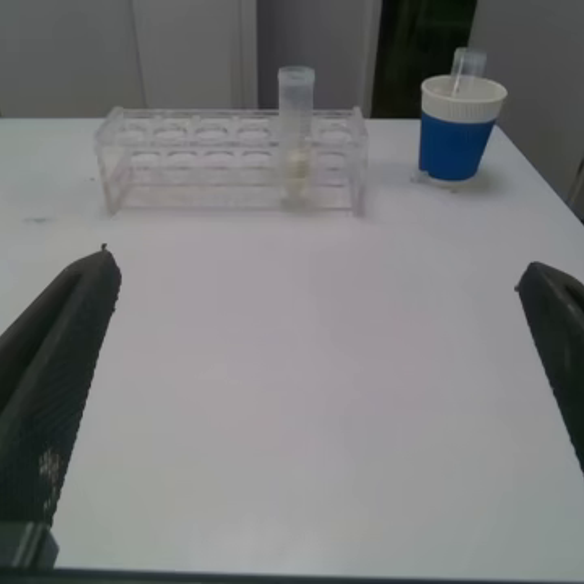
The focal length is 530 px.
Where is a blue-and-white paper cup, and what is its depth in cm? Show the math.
Position in the image: (458, 122)
Opposite edges: (460, 180), (465, 84)
Span in pixels = √((465 - 460)² + (180 - 84)²) = 96 px
True span ≈ 9.0 cm
Distance = focal length · true span / span in pixels = 530 · 9.0 / 96 = 49.7 cm
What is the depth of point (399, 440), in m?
0.29
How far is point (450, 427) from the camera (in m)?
0.30
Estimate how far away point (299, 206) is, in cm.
48.7
